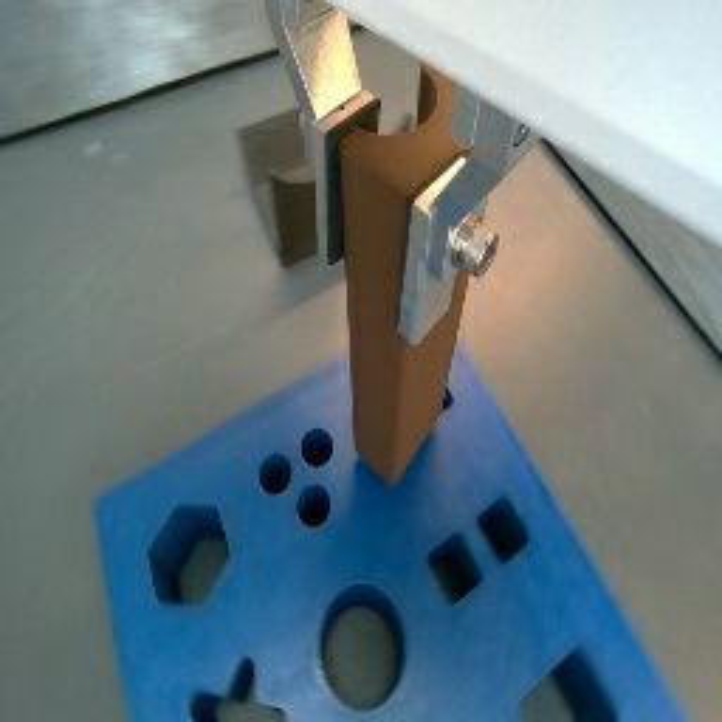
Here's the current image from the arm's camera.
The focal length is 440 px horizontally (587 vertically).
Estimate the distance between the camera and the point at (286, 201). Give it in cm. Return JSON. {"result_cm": 33.9}
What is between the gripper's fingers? A brown block
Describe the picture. A metal gripper holds a long brown block with a curved notch above a blue board with holes of various shapes, on a grey surface.
